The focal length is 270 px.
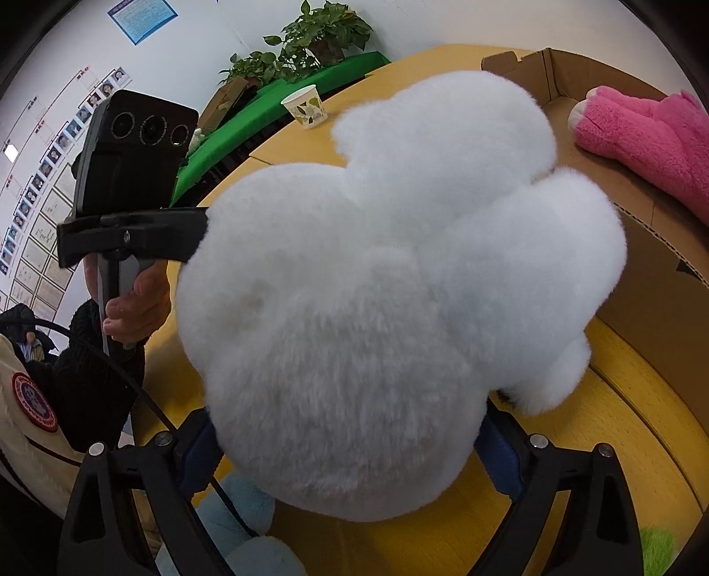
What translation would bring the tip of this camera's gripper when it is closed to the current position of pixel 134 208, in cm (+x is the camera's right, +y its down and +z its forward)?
(-15.7, -10.8, 1.2)

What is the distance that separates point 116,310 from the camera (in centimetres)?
15.2

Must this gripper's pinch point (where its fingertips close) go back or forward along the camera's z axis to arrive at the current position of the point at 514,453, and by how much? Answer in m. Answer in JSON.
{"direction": "back", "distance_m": 0.063}

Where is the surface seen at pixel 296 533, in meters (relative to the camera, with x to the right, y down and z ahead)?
(-0.036, 0.152, 0.134)

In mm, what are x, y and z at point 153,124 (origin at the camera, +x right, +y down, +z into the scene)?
(-138, -128, 120)

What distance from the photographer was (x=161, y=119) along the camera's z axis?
123 millimetres

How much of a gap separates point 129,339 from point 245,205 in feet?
0.626

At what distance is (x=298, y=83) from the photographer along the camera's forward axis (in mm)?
748

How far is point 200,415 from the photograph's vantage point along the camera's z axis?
0.288 ft

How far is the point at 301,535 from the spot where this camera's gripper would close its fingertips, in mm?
120

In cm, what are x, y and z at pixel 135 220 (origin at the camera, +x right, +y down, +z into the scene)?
(-11.3, -4.6, 10.5)

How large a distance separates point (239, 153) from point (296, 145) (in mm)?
507

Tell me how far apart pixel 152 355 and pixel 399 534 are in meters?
0.364

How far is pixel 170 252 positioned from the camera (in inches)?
3.75

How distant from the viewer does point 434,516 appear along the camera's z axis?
113mm

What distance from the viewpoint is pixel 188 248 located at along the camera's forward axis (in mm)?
92

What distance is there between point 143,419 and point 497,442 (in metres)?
0.378

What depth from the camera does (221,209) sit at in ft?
0.282

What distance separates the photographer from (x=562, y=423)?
10.6 centimetres

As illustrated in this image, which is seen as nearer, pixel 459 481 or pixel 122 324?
pixel 459 481

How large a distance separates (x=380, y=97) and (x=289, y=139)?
0.579 feet

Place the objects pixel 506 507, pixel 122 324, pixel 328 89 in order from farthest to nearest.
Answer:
pixel 328 89 > pixel 122 324 > pixel 506 507

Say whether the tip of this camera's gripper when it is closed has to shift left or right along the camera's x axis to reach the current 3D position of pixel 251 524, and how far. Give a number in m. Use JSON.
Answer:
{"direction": "left", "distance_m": 0.070}

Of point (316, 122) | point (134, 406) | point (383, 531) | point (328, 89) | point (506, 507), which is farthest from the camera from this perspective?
point (328, 89)

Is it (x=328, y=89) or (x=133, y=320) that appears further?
(x=328, y=89)

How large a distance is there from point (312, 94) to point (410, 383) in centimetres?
45.8
